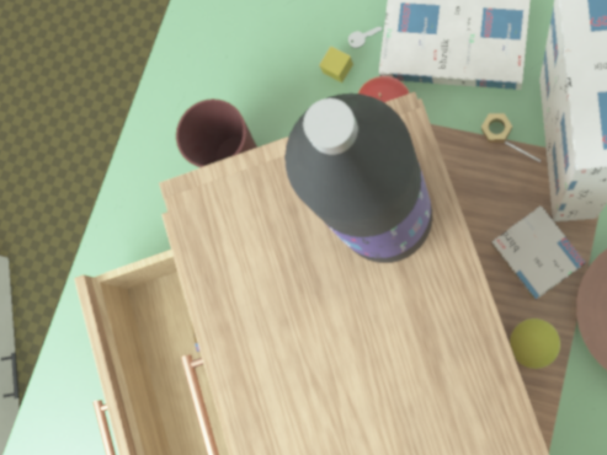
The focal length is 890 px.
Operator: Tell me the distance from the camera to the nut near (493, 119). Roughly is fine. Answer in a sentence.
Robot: The nut near (493, 119) sits about 1.07 meters away.
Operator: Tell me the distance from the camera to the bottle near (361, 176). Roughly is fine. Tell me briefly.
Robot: 0.56 meters or so.
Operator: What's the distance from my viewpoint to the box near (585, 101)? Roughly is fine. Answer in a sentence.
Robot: I'd estimate 0.79 meters.
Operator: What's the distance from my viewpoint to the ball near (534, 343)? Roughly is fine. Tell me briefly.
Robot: Depth: 0.97 meters.
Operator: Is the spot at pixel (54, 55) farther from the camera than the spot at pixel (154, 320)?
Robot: Yes
